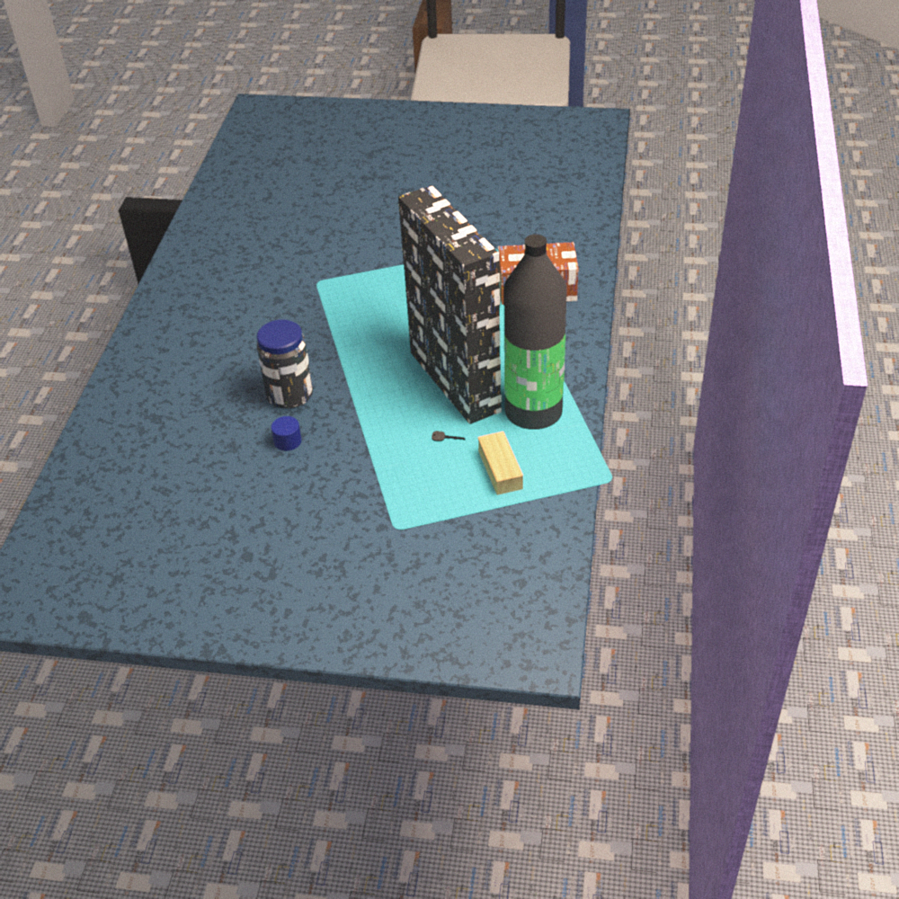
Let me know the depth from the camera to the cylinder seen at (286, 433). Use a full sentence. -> Looking through the camera, the cylinder seen at (286, 433) is about 6.0 ft away.
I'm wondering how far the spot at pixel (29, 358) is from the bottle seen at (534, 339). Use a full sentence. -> Measured in 3D, the distance from the bottle seen at (534, 339) to the spot at pixel (29, 358) is 7.1 ft.
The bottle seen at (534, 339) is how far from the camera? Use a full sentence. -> Along the camera's viewing axis, the bottle seen at (534, 339) is 5.7 ft out.
